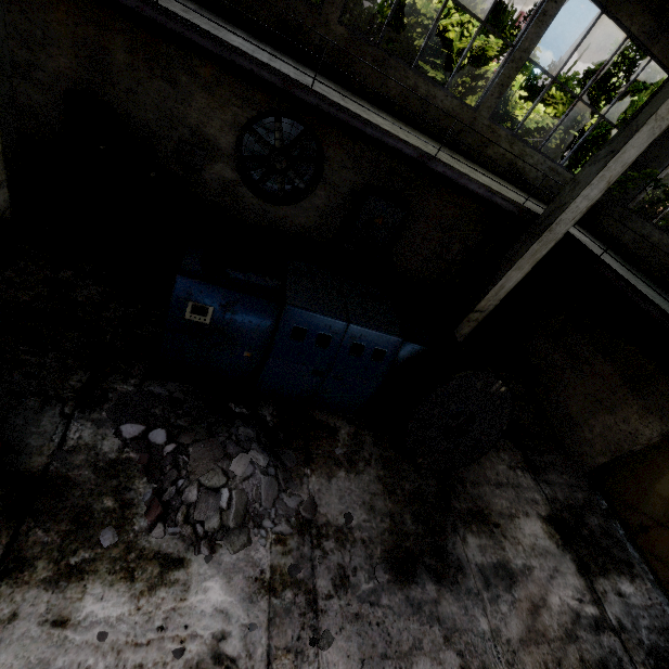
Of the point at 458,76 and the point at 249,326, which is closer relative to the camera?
the point at 249,326

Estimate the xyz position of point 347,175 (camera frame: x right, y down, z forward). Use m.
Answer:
(0.33, -4.16, 9.13)

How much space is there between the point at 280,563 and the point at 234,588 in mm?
604

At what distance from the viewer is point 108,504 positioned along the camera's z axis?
13.2 ft

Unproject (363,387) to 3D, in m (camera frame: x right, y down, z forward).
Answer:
(0.51, 0.94, 6.09)

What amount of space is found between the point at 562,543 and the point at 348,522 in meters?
4.72

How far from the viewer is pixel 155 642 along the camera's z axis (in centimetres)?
340

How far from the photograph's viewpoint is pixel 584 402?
903 cm

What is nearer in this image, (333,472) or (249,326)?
(249,326)

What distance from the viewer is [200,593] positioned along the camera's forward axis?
3.81m

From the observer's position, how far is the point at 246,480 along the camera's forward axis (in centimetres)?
460

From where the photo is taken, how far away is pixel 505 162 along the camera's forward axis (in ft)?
30.6

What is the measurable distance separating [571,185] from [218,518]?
873 cm

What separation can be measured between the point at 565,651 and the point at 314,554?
14.0 ft

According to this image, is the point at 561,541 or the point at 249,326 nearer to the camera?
the point at 249,326

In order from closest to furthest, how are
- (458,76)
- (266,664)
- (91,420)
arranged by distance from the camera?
(266,664), (91,420), (458,76)

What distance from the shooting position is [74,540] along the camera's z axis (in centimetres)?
367

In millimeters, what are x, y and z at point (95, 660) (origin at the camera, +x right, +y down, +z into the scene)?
(-2199, 3008, 3153)

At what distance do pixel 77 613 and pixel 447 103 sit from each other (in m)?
10.8

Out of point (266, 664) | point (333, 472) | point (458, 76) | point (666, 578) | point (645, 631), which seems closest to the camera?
point (266, 664)

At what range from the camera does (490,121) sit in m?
8.68

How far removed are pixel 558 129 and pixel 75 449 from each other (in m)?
23.4

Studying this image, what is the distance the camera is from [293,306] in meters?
5.15
